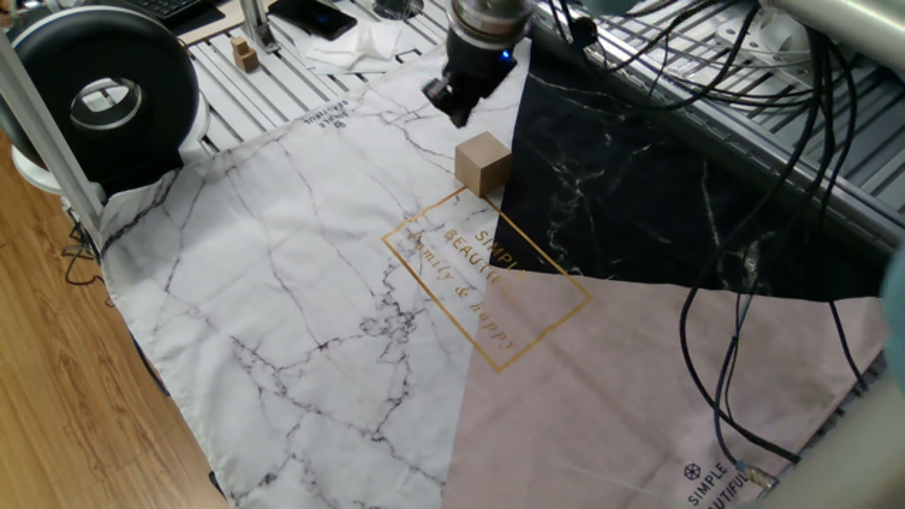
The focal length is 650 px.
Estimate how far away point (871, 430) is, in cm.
31.3
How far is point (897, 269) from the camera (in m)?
0.253
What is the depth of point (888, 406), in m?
0.301
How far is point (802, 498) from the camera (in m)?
0.378
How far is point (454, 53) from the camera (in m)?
0.696
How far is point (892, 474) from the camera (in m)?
0.304
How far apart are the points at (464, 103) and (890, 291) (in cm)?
57.6
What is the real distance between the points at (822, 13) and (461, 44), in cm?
35.7
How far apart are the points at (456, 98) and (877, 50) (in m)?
0.471
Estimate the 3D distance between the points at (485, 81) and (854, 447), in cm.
54.3
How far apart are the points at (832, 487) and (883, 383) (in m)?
0.075
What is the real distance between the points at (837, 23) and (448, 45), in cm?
39.3
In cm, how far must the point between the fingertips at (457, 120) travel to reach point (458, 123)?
1.4
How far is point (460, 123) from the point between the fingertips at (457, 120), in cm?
1.7
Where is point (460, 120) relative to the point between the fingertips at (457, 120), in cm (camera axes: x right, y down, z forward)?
0.3, 0.4, -1.9
